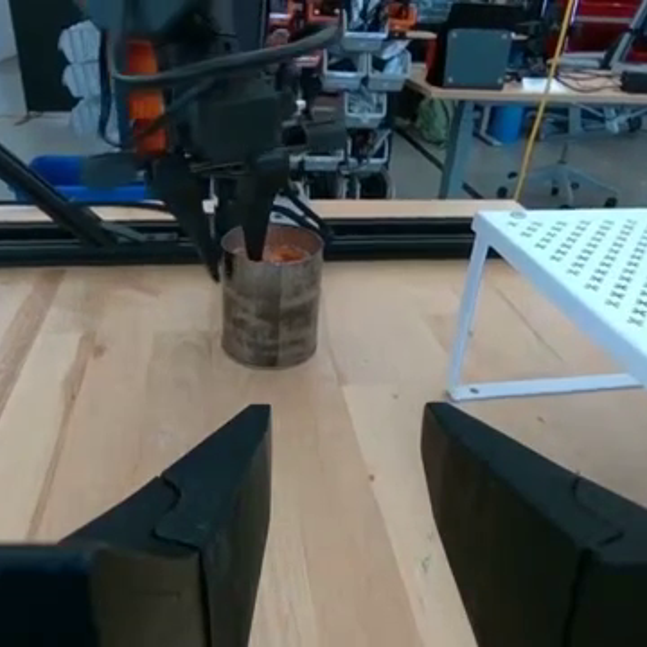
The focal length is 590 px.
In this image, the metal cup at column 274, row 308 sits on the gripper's left.
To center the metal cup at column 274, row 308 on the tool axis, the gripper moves 21 mm left and 79 mm down.
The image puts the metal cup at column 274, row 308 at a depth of 418 mm.
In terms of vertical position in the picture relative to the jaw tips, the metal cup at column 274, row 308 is further up.
